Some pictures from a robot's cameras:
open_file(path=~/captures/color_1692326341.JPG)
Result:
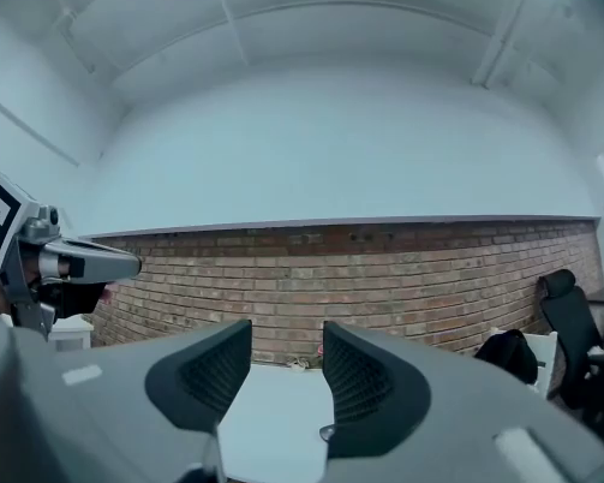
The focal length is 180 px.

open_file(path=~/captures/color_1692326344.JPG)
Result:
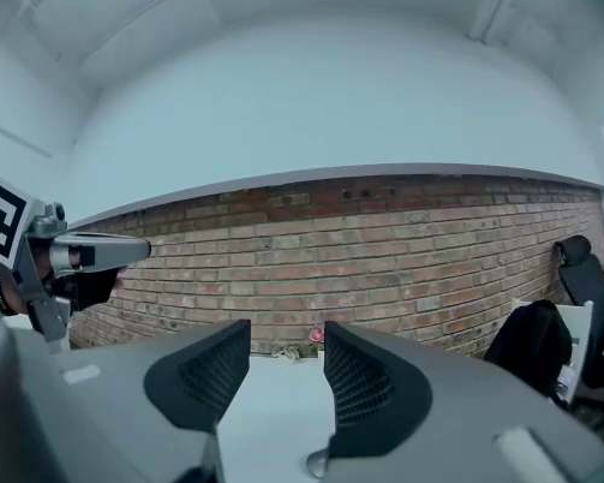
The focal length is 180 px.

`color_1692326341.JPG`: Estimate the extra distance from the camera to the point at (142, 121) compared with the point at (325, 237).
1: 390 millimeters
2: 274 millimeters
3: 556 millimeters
2

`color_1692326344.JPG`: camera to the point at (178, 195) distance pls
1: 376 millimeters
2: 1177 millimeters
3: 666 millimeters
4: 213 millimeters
3

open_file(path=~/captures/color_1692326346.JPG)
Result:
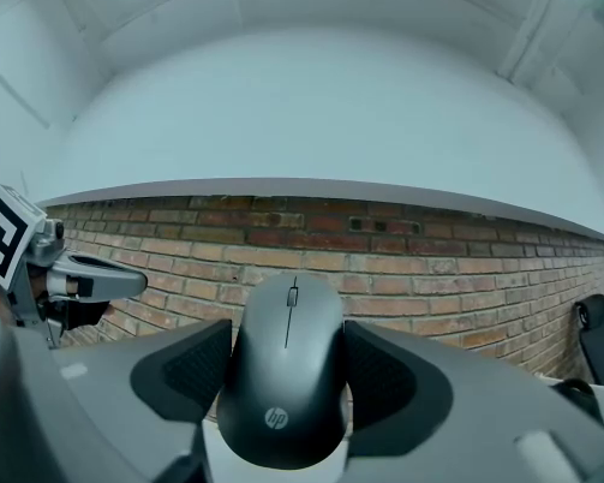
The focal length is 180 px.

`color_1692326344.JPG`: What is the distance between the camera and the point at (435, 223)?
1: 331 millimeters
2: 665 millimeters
2

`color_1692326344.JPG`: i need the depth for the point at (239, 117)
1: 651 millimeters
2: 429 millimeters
1

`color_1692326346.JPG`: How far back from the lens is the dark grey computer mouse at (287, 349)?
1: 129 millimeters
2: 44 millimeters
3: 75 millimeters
3

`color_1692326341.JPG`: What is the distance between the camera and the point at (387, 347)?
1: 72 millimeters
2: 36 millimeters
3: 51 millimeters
1

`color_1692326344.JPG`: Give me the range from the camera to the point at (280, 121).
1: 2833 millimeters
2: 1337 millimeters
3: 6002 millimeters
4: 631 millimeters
4

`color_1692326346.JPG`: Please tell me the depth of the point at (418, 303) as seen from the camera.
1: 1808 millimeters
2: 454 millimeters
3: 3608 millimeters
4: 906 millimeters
2

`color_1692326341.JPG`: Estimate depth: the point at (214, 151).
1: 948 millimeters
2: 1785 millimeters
1

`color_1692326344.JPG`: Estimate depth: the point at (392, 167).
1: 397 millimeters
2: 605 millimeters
2

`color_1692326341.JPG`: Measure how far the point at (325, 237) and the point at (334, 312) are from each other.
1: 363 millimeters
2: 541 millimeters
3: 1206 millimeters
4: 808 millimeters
1

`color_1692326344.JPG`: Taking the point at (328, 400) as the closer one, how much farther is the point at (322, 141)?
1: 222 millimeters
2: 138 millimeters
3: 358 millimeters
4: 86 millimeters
1

